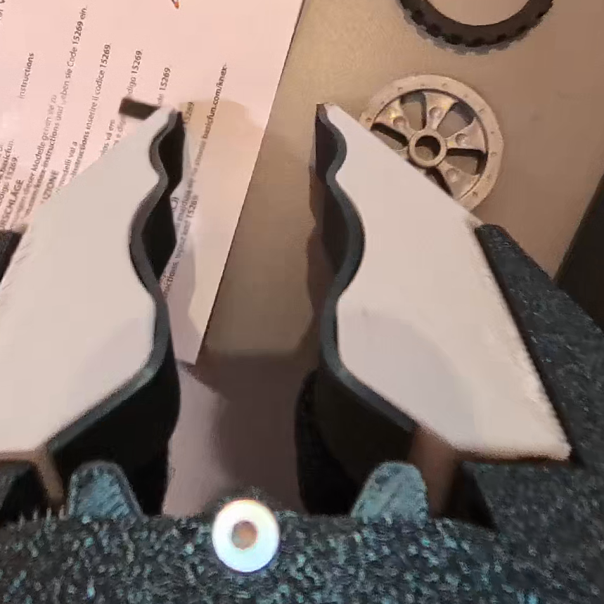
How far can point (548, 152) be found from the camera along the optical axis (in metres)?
0.151

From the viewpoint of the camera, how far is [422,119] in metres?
0.147

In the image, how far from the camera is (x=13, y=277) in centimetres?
8.3

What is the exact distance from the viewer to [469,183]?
14.7cm

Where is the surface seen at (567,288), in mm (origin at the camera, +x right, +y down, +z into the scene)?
(65, -6, 150)

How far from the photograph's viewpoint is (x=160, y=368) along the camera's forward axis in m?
0.074

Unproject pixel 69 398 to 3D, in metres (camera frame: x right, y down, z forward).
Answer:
(-0.028, 0.010, 0.070)

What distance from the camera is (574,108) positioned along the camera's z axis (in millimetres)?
149

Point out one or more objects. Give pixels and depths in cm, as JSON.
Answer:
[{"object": "grey spoked wheel hub", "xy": [429, 146], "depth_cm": 14.8}]

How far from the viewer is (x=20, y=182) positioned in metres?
0.145

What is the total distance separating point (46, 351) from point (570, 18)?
0.152 metres

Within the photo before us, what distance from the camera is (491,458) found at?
0.069 metres
